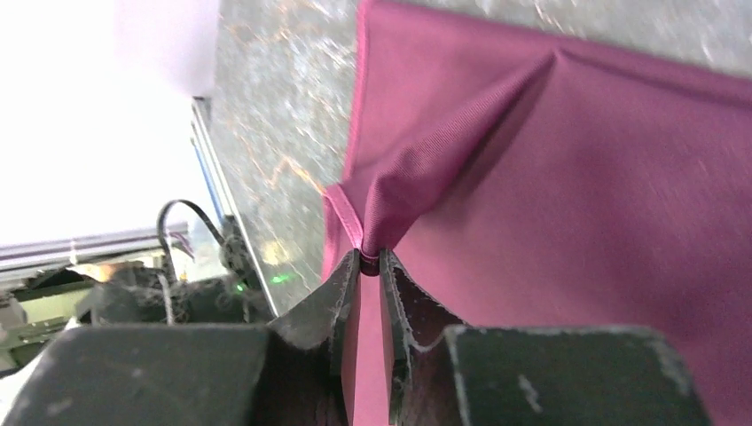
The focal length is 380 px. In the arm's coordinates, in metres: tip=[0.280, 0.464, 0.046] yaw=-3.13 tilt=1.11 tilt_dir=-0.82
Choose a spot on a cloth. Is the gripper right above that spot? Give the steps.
Cloth: at (546, 181)
Going straight down, the gripper lands at: (431, 245)
Offset right in the image ≈ 0.052 m
Offset up in the image ≈ 0.031 m
Image right, in the arm's axes = (cos(yaw), sin(yaw)) = (cos(-3.13), sin(-3.13)) = (-1.000, -0.012)
Image up, in the arm's axes = (-sin(yaw), cos(yaw)) = (0.012, -1.000)
Move = offset right · image right + offset up · image up = 0.052 · (-1.000, -0.012) + 0.031 · (0.012, -1.000) = (-0.052, -0.032) m
Goal = tip + move = (0.280, 0.464) + (-0.052, -0.032) = (0.228, 0.432) m
Length of the move = √((-0.052)² + (-0.032)²) = 0.061 m
Lined up (within 0.02 m)? 0.061 ≥ 0.02, so no
